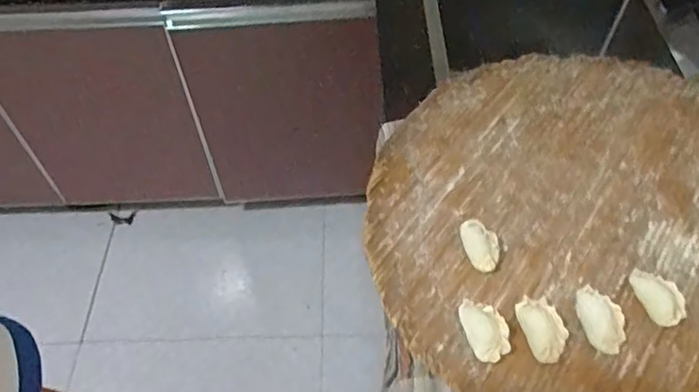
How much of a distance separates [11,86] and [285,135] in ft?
2.11

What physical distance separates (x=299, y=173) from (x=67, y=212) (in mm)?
677

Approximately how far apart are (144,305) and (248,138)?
0.52m

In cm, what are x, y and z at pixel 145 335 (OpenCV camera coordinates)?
(-52.2, 35.8, 152.3)

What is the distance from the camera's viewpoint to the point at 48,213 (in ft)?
5.59

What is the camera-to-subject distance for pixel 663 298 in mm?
517

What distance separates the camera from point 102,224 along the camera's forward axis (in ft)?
5.55

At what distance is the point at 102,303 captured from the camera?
1545 millimetres

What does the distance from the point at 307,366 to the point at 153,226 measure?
0.58 metres

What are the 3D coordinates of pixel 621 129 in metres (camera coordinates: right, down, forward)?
(0.302, -0.074, 0.661)

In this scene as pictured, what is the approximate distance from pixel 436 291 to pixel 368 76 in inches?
36.03

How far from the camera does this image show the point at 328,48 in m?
1.27

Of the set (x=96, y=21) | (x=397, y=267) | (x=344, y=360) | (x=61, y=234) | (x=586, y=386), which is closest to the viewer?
(x=586, y=386)

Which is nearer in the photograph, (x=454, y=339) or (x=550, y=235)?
(x=454, y=339)

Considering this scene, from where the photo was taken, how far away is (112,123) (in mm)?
1525

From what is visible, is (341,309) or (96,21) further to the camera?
(341,309)

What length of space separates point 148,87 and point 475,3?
30.58 inches

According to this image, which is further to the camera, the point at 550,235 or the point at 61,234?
the point at 61,234

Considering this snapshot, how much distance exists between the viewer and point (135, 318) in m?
1.53

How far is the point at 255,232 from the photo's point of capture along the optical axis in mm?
1646

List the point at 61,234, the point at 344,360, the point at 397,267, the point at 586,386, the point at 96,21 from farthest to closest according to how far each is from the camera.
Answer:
the point at 61,234 → the point at 344,360 → the point at 96,21 → the point at 397,267 → the point at 586,386

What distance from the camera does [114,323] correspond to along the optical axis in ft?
4.99

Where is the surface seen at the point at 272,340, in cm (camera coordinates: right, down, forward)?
(-19.9, 37.6, 154.2)
